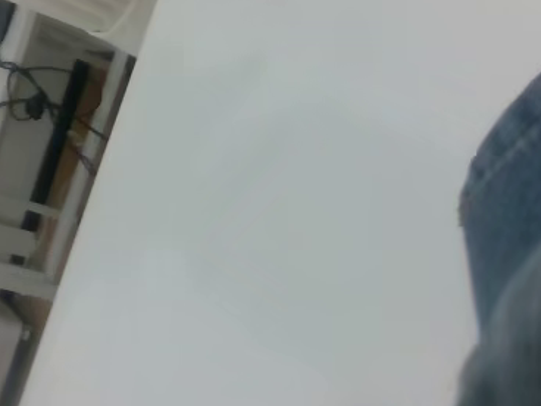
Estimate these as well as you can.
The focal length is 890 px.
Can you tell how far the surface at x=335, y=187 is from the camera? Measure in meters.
0.441 m
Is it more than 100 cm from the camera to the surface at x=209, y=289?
no
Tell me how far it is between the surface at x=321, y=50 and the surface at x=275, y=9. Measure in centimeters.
7.0 cm
